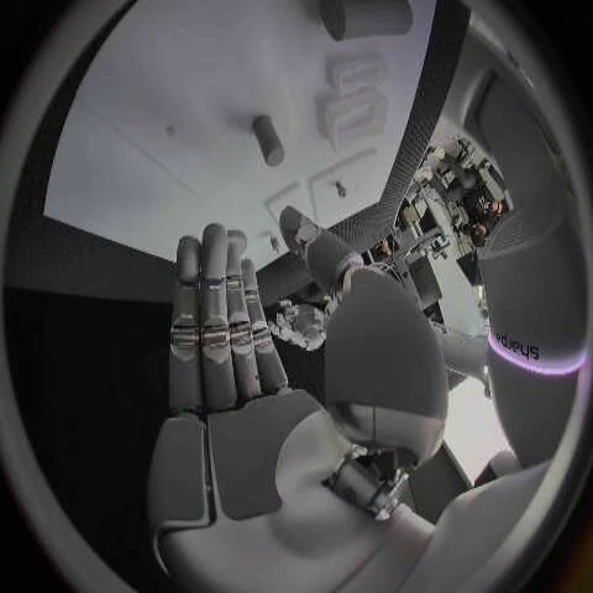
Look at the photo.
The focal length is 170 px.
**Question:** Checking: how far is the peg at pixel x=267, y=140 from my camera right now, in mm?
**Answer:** 112mm

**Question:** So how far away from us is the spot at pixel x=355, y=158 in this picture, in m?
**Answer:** 0.199m

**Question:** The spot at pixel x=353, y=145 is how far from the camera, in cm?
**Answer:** 17.7cm

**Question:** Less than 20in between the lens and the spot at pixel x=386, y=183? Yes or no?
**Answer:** yes

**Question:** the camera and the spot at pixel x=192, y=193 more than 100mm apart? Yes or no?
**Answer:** yes

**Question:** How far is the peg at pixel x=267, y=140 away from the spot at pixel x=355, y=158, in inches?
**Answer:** 6.0in

